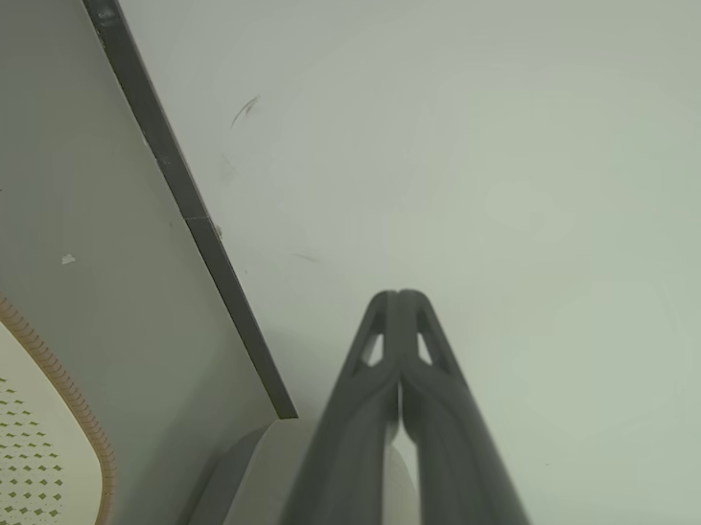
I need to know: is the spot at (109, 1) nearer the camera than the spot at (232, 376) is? Yes.
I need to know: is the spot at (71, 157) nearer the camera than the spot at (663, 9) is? No.
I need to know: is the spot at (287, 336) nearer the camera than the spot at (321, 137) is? No.
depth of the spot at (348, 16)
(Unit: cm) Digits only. 58.5
